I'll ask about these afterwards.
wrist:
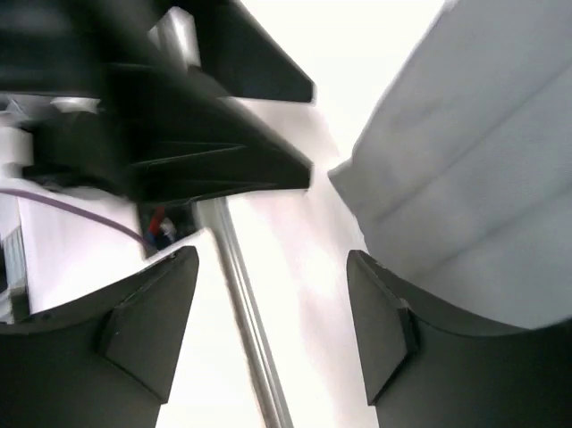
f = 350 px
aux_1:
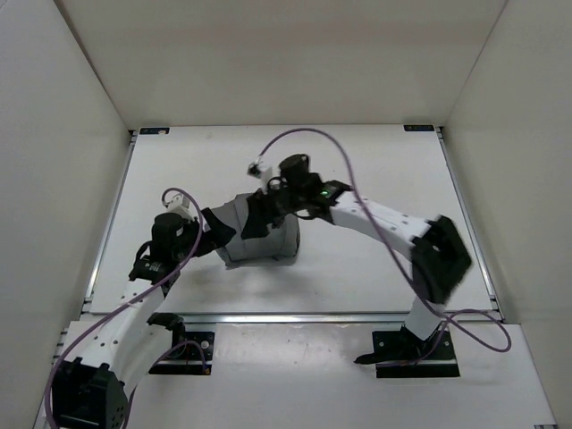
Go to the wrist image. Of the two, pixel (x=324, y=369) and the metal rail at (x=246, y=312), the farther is the metal rail at (x=246, y=312).
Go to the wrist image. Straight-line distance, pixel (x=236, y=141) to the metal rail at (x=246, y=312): 9.8 inches.
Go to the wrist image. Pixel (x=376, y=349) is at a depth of 4.0 inches.
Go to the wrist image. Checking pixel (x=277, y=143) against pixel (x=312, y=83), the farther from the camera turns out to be pixel (x=312, y=83).
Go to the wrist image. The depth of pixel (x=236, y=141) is 6.6 inches.
